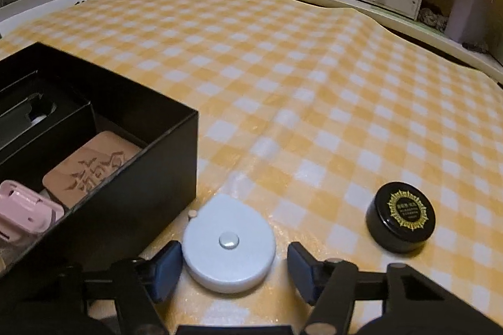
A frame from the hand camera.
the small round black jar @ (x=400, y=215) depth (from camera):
16.6 cm
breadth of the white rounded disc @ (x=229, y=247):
5.1 cm
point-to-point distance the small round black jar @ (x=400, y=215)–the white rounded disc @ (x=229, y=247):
11.0 cm
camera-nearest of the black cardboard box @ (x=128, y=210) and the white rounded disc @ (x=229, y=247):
the black cardboard box
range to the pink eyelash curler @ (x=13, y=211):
11.9 cm
